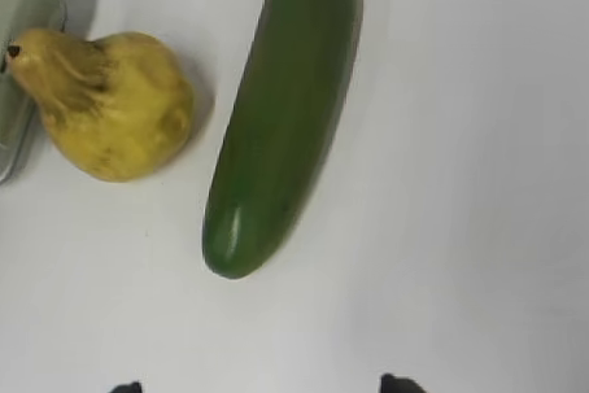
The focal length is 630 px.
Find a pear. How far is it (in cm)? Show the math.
Pixel: (113, 109)
Endpoints: (46, 127), (171, 51)
Apparent span = √((171 - 46)² + (127 - 51)²) = 146 px
True span ≈ 7.0 cm
Distance = focal length · true span / apparent span = 630 · 7.0 / 146 = 30.2 cm
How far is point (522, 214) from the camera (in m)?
0.293
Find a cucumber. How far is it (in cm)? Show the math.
Pixel: (282, 130)
Endpoints: (230, 120), (328, 149)
Apparent span = √((328 - 230)² + (149 - 120)²) = 102 px
True span ≈ 4.9 cm
Distance = focal length · true span / apparent span = 630 · 4.9 / 102 = 30.3 cm
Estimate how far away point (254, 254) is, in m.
0.295
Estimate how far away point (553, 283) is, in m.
0.284
